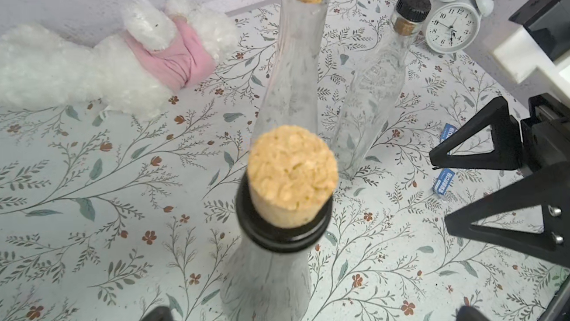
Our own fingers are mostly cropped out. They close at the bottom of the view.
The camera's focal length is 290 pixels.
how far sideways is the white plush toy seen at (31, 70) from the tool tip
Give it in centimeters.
32.2 cm to the left.
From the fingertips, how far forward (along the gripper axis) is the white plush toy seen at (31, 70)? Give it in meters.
0.271 m.
